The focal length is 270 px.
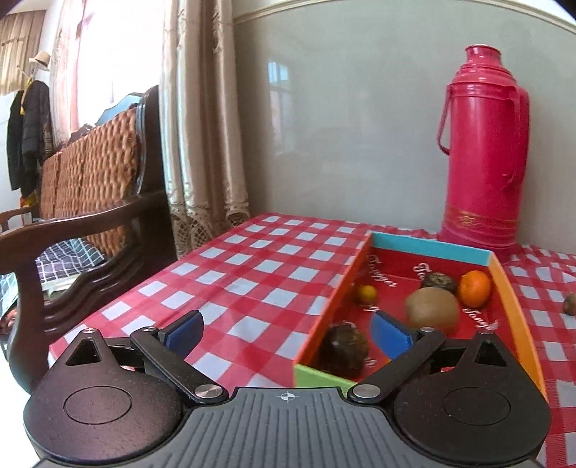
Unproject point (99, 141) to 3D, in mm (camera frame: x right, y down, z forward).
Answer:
(-689, -392, 747)

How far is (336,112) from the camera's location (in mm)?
522

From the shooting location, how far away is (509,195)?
0.297 metres

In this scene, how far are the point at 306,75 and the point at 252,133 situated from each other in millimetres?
201

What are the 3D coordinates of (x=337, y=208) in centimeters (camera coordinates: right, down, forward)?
(11.3, -9.1, 60.0)

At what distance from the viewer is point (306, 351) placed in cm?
15.8

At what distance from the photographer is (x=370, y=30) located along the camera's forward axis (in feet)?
1.345

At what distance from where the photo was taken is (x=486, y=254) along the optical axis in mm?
265

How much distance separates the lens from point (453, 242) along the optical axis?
0.385 m

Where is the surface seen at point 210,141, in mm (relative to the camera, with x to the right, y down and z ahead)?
(-182, -252, 581)

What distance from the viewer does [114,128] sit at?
0.680m

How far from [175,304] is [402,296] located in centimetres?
27.0

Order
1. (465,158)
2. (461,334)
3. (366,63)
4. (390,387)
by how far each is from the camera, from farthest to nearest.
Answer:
(366,63)
(465,158)
(461,334)
(390,387)

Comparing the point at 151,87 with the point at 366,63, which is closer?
the point at 366,63

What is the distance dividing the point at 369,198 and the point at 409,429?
555 mm

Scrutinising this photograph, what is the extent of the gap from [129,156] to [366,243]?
692 millimetres

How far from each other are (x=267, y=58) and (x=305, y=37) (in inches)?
4.31

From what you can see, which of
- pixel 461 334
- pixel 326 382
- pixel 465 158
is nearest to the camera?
pixel 326 382

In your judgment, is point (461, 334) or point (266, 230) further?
point (266, 230)

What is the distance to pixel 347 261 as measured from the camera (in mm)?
387

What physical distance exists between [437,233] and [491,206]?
0.582 feet

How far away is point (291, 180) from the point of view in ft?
2.070

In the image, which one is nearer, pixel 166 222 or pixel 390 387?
pixel 390 387
